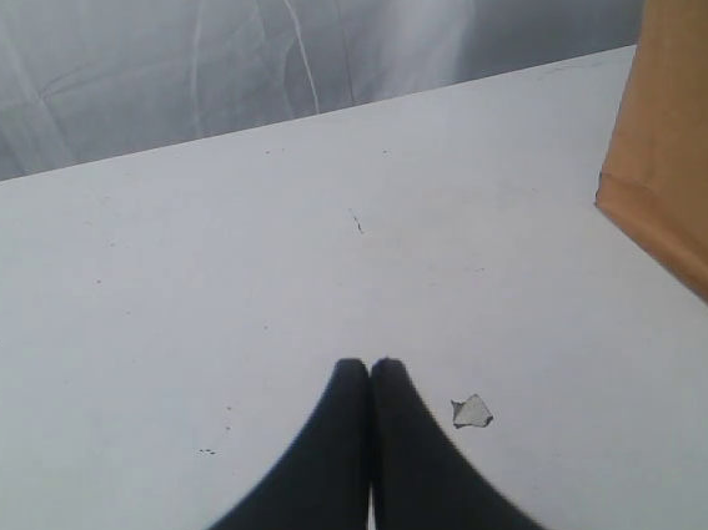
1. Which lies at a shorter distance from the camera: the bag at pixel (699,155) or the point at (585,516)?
The point at (585,516), it seems.
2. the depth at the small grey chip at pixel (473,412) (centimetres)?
About 32.8 centimetres from the camera.
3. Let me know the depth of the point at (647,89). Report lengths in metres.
Somewhere near 0.341 metres.
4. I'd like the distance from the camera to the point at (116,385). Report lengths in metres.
Estimated at 0.388 metres.
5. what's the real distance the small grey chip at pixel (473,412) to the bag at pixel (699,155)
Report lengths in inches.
approx 7.3 inches
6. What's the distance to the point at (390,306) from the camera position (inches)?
The camera is 16.1 inches from the point at (390,306).
